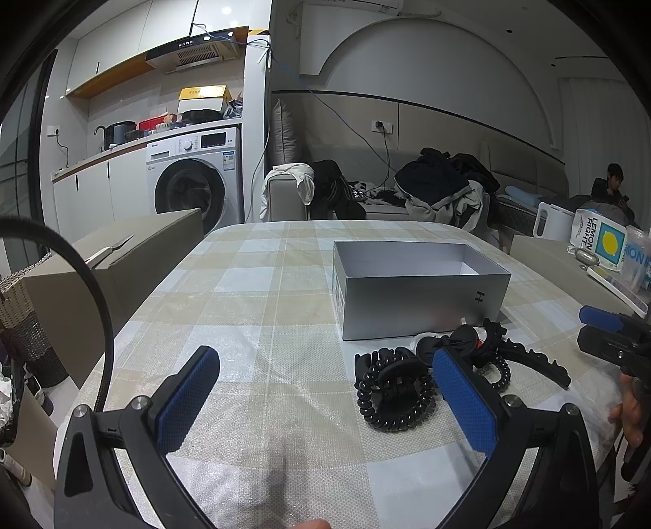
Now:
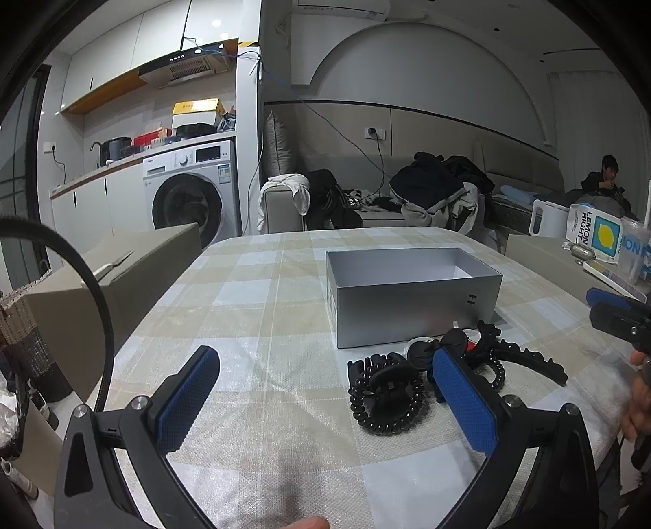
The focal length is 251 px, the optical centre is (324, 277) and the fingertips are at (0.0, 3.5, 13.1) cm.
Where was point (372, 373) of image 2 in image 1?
[382, 368]
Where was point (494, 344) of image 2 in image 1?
[499, 343]
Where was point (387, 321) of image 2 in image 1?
[394, 315]
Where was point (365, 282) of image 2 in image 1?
[374, 273]
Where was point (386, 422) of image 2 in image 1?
[393, 419]
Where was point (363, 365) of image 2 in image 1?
[370, 359]
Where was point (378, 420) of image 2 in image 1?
[384, 416]
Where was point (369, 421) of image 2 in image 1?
[376, 417]
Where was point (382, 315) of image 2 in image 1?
[390, 308]
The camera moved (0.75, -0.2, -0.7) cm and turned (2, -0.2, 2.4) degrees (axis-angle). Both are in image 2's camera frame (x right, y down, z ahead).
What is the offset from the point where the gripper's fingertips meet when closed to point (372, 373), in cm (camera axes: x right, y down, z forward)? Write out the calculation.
Match in image 1: (382, 368)
Lens distortion: small
Without the rotation = (382, 368) rotated by (-2, 0.2, -2.4) degrees = (388, 376)
Disparity in x = 388 - 372 = 16 px
Pixels from centre = 388 - 324 = 64 px
Depth = (focal length × move right - pixels from centre × move ahead) / disparity = (251 × 0.75 - 64 × (-0.7)) / 16 = (188.25 - (-44.8)) / 16 = 233.05 / 16 = 14.6 cm
Right of the camera ≈ 3.0 cm
Down from the camera ≈ 6.0 cm
Offset = (right, down, depth) - fingertips = (3.0, 6.0, 14.6) - (0.0, 3.5, 13.1) = (3.0, 2.5, 1.5) cm
If I closed now, would that point be between the fingertips? no
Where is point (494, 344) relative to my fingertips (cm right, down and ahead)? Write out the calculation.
Match in image 1: (499, 343)
Lens distortion: too large to triangulate
Estimated depth ≈ 19.4 cm
Right of the camera ≈ 16.2 cm
Down from the camera ≈ 6.4 cm
Offset = (right, down, depth) - fingertips = (16.2, 6.4, 19.4) - (0.0, 3.5, 13.1) = (16.2, 2.9, 6.3) cm
If I closed now, would that point be between the fingertips? no
